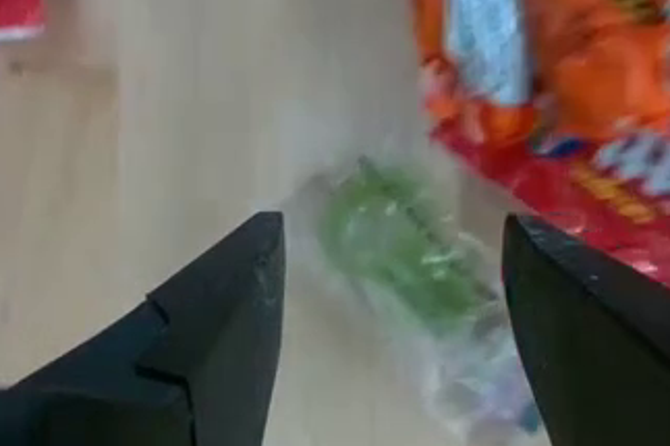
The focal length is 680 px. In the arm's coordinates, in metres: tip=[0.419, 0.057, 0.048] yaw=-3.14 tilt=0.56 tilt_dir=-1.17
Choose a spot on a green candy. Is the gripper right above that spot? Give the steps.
Green candy: pixel (401, 249)
Going straight down, the gripper lands at: (438, 248)
Gap right in the picture ≈ -0.008 m
Gap up in the picture ≈ 0.000 m
Picture right, in the arm's axes = (cos(yaw), sin(yaw)) = (cos(-3.14), sin(-3.14)) = (-1.000, -0.002)
Picture up, in the arm's axes = (-sin(yaw), cos(yaw)) = (0.002, -1.000)
Move = gap right × picture right + gap up × picture up = -0.008 × (-1.000, -0.002) + 0.000 × (0.002, -1.000) = (0.008, 0.000) m
New position = tip + move = (0.419, 0.057) + (0.008, 0.000) = (0.427, 0.057) m
Distance to move = √(0.008² + 0.000²) = 0.008 m
Lined up (within 0.02 m)? 0.008 < 0.02, so yes
